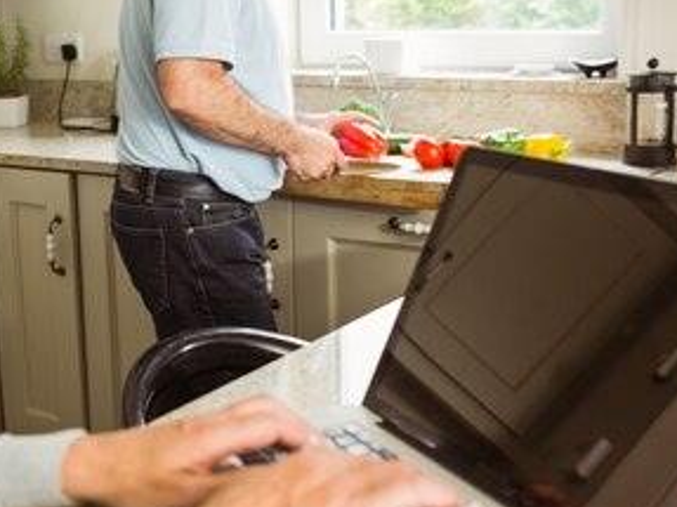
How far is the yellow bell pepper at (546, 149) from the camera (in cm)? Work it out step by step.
Opposite edges: (523, 143), (569, 149)
True size ≈ 9.3 cm
Size in pixels = √((569 − 523)² + (149 − 143)²) = 46 px
Focal length ≈ 1140 px
Distance from the camera = focal length × true size / size in pixels = 1140 × 9.3 / 46 = 230.5 cm
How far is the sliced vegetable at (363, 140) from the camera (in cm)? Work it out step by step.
Opposite edges: (335, 140), (386, 140)
True size ≈ 10.8 cm
Size in pixels = 386 − 335 = 51 px
Distance from the camera = focal length × true size / size in pixels = 1140 × 10.8 / 51 = 241.4 cm
